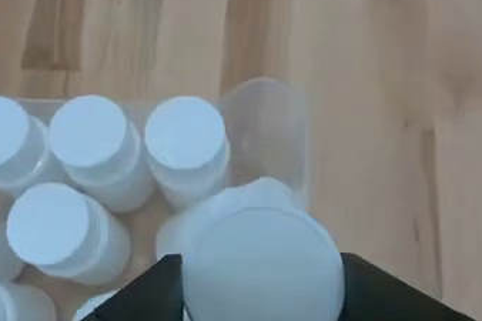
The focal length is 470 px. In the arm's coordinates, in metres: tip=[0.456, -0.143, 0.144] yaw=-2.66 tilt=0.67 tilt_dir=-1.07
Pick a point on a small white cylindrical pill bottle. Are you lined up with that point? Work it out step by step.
Small white cylindrical pill bottle: pixel (260, 287)
Going straight down, the gripper lands at: (259, 271)
Gap right in the picture ≈ -0.001 m
Gap up in the picture ≈ -0.005 m
Picture right, in the arm's axes = (cos(yaw), sin(yaw)) = (cos(-2.66), sin(-2.66)) = (-0.886, -0.463)
Picture up, in the arm's axes = (-sin(yaw), cos(yaw)) = (0.463, -0.886)
Move = gap right × picture right + gap up × picture up = -0.001 × (-0.886, -0.463) + (-0.005) × (0.463, -0.886) = (-0.001, 0.005) m
Target = tip + move = (0.456, -0.143) + (-0.001, 0.005) = (0.455, -0.138) m
Length of the move = √((-0.001)² + 0.005²) = 0.005 m
Lined up (within 0.02 m)? 0.005 < 0.02, so yes
